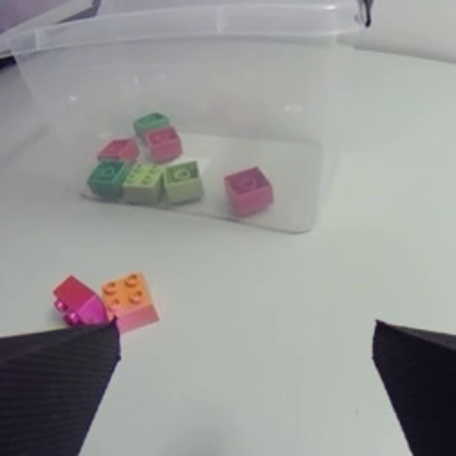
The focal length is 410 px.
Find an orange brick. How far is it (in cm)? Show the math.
Location: (129, 301)
Endpoints: (120, 279), (138, 327)
Size in the image = sqrt((138 - 120)**2 + (327 - 279)**2) = 51 px
Real size ~ 3.5 cm
Depth = focal length * real size / size in the image = 410 * 3.5 / 51 = 28.1 cm
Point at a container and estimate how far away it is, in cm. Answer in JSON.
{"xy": [201, 51], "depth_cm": 22.6}
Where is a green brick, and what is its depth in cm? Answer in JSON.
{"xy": [181, 174], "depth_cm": 31.9}
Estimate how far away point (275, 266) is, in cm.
29.9
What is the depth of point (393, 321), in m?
0.25
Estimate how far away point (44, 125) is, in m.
0.54
